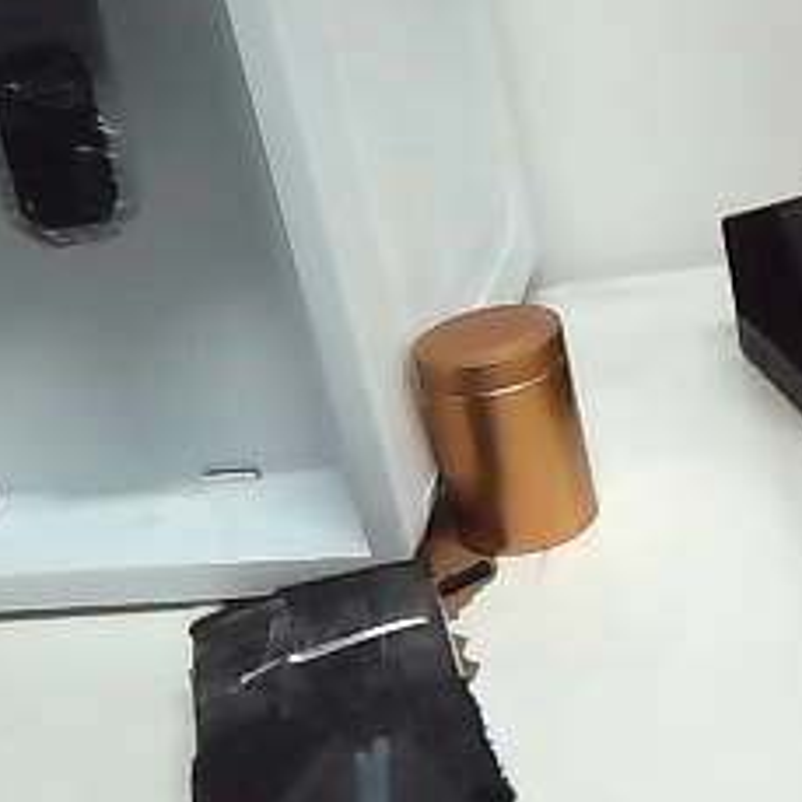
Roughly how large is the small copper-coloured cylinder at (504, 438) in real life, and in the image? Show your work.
True span ≈ 7.4 cm
Endpoints: (479, 309), (527, 550)
Apparent span = √((527 - 479)² + (550 - 309)²) = 246 px
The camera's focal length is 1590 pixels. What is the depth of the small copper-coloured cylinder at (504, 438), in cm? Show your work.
Distance = focal length × true span / apparent span = 1590 × 7.4 / 246 = 47.8 cm
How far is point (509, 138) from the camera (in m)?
0.638
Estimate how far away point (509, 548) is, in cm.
48.1
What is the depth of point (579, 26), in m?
0.629
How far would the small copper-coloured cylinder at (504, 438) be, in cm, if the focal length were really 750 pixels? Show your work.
Distance = focal length × true span / apparent span = 750 × 7.4 / 246 = 22.6 cm
